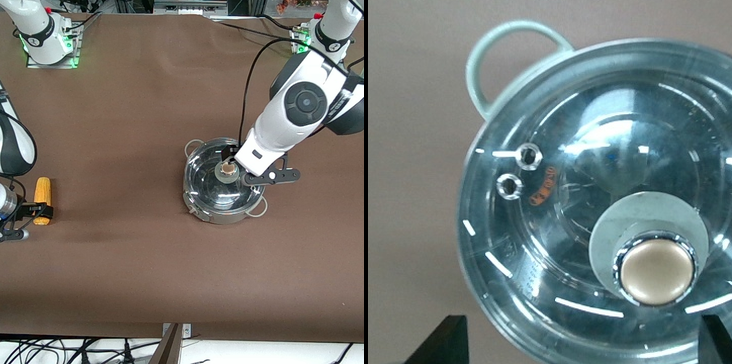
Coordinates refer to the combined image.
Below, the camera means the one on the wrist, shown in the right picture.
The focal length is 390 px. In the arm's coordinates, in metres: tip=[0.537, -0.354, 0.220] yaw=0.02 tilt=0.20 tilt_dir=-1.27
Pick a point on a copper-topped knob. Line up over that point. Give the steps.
Copper-topped knob: at (656, 271)
Where the gripper would land: (583, 253)
Error right in the image ≈ 0.037 m
Error up in the image ≈ 0.001 m
Image right, in the arm's axes = (cos(yaw), sin(yaw)) = (cos(0.02), sin(0.02)) = (1.000, 0.020)
Image up, in the arm's axes = (-sin(yaw), cos(yaw)) = (-0.020, 1.000)
Move = error right · image right + error up · image up = 0.037 · (1.000, 0.020) + 0.001 · (-0.020, 1.000) = (0.037, 0.002) m
Target = tip + move = (0.537, -0.354) + (0.037, 0.002) = (0.574, -0.352) m
Distance to move = √(0.037² + 0.002²) = 0.037 m
Lined up already (within 0.02 m)? 0.037 ≥ 0.02, so no
